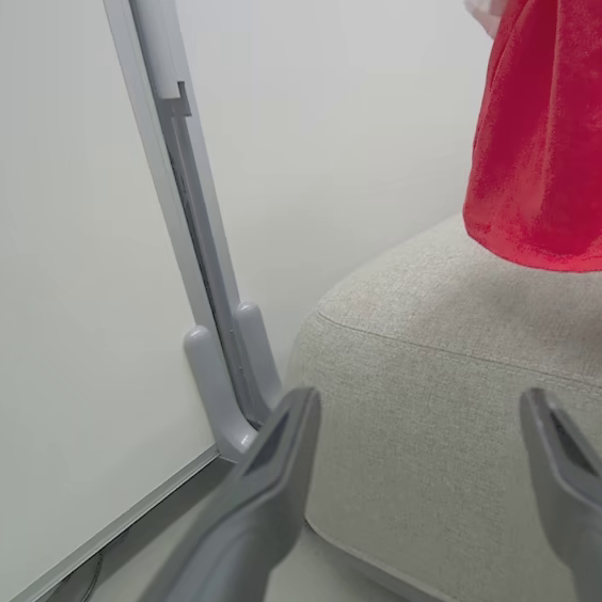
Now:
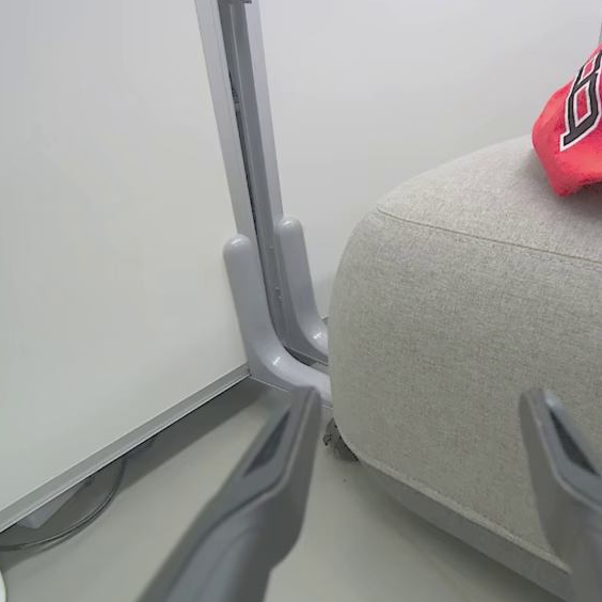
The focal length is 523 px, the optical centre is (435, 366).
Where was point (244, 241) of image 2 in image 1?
[204, 331]
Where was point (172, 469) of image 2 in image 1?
[148, 556]
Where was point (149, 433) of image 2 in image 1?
[123, 526]
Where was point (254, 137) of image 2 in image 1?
[204, 233]
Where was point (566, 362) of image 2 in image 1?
[490, 456]
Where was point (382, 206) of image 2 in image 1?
[321, 309]
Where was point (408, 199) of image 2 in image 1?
[344, 301]
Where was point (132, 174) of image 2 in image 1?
[87, 288]
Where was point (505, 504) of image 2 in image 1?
[458, 580]
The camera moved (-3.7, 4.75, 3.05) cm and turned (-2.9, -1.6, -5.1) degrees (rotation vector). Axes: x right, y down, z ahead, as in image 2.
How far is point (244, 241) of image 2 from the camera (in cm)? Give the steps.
Same point in image 1: (204, 331)
Lens distortion: small
With the camera's turn undone = (204, 331) rotated by (2.9, 1.6, 5.1) degrees = (225, 285)
Disparity in y = 285 − 241 = 44 px
Pixels from centre = 285 − 366 = -81 px
Depth = (focal length × move down − pixels from centre × move ahead) ÷ disparity = (523 × 4.75 − (-81) × 3.05) ÷ 44 = (2484.25 − (-247.05)) ÷ 44 = 2731.3 ÷ 44 = 62.1 cm
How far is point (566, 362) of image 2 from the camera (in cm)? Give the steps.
Same point in image 1: (490, 456)
Lens distortion: small
With the camera's turn undone = (490, 456) rotated by (2.9, 1.6, 5.1) degrees = (497, 434)
Disparity in y = 434 − 362 = 72 px
Pixels from centre = 434 − 366 = 68 px
Depth = (focal length × move down − pixels from centre × move ahead) ÷ disparity = (523 × 4.75 − 68 × 3.05) ÷ 72 = (2484.25 − 207.4) ÷ 72 = 2276.85 ÷ 72 = 31.6 cm
